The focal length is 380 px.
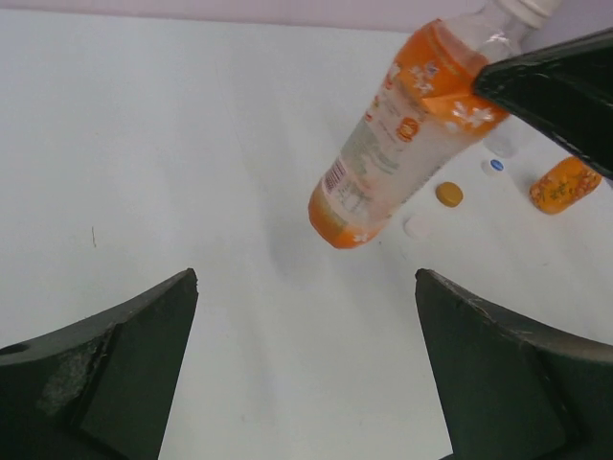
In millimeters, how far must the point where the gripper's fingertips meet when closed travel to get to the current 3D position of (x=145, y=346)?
65

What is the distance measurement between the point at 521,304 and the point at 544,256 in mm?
106

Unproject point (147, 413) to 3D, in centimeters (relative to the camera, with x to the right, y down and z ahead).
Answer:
(-4.6, 5.1, 10.4)

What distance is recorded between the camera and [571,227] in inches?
23.94

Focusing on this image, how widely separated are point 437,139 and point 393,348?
0.901 ft

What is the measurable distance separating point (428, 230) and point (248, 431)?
34.2 cm

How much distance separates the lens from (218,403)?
353 millimetres

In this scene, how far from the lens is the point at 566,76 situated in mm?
175

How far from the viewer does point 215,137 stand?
0.508 m

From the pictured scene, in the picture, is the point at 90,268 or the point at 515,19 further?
the point at 90,268

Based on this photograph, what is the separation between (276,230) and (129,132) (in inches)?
8.97

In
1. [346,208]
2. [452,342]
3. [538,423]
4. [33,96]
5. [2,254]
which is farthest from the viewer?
[33,96]

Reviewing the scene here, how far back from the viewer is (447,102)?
0.202 metres

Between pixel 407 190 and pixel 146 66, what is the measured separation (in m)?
0.458

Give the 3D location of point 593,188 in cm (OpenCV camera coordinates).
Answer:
(42.1, -6.6, 55.0)

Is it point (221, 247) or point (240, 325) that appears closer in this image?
point (240, 325)

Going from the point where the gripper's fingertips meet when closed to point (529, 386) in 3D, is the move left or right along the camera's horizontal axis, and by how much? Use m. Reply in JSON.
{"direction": "right", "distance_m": 0.045}

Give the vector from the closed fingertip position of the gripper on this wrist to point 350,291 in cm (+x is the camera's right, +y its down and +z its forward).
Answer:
(5.0, 5.2, 29.7)

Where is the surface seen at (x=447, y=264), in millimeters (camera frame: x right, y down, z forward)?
(186, 43, 504)

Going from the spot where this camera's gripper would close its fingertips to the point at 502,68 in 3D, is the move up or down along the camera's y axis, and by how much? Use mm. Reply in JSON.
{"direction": "up", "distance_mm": 101}

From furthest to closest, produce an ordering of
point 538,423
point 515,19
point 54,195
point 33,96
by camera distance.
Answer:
1. point 33,96
2. point 54,195
3. point 515,19
4. point 538,423

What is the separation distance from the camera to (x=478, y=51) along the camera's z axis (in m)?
0.200

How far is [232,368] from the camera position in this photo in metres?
0.371

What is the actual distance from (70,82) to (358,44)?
49.1 centimetres

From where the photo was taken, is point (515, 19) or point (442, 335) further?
point (515, 19)

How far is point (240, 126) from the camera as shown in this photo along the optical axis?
0.530 m

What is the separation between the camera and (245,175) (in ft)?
1.609
